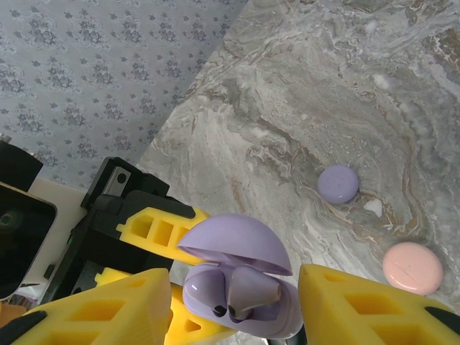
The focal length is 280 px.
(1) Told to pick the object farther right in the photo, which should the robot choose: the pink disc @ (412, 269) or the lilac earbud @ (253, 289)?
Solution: the pink disc
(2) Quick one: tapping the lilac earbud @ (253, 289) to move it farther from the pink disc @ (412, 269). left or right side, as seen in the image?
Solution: right
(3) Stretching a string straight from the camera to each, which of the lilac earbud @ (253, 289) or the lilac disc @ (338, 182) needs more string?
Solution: the lilac disc
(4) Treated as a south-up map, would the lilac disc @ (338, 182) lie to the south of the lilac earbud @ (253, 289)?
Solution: yes
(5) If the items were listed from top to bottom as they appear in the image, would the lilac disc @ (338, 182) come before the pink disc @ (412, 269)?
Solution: yes
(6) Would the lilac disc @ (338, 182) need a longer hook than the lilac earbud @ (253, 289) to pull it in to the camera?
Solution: yes
